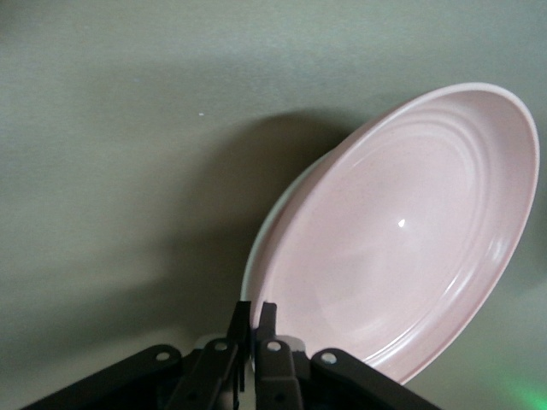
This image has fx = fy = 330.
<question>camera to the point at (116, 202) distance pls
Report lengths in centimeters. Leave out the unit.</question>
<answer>16.0</answer>
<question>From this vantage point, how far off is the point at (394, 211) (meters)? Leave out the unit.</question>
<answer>0.184</answer>
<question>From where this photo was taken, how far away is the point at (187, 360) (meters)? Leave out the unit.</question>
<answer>0.119</answer>
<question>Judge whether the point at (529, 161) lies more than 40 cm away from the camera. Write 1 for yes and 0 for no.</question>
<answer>0</answer>
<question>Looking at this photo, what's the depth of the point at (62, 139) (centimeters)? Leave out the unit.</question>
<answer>14.4</answer>
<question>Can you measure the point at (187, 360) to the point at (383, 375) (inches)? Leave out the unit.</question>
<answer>2.7</answer>
